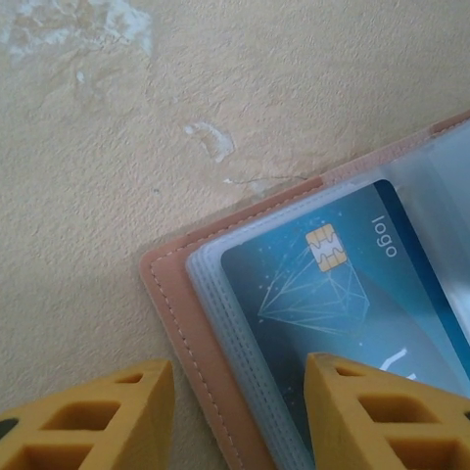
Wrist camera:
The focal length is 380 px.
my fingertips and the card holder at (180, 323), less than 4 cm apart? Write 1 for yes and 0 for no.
1
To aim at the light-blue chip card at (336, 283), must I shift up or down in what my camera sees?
Up
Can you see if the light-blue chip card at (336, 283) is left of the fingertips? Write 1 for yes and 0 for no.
0
